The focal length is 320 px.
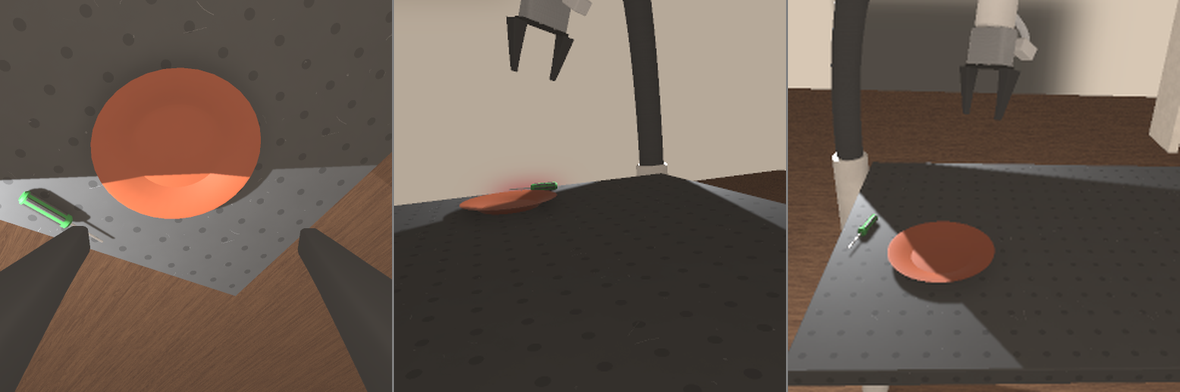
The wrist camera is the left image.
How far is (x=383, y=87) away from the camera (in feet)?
1.23

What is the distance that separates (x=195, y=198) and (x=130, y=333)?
6.617ft

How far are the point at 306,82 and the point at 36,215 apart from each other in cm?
36.6

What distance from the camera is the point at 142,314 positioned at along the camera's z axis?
2.05 m

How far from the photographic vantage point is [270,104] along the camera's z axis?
14.43 inches

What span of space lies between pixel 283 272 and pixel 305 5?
6.192 ft

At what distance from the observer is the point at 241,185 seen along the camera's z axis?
40.9cm

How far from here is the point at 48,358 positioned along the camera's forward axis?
219.4cm

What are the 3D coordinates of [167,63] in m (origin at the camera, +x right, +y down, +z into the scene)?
(-0.029, -0.134, 0.323)

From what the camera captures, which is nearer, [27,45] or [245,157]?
[27,45]

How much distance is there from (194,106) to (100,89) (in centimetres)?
9.9

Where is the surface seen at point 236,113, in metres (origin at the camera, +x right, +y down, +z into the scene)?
(0.045, -0.091, 0.352)

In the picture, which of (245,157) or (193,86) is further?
(245,157)

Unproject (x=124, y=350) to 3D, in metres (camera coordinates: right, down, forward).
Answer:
(-0.500, 1.083, 2.277)

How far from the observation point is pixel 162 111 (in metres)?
0.35

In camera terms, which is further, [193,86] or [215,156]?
[215,156]

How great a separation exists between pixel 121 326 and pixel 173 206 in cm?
193.0

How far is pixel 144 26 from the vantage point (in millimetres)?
300

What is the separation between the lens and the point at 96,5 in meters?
0.28

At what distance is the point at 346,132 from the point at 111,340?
2196mm

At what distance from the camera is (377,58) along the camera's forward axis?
1.153 feet
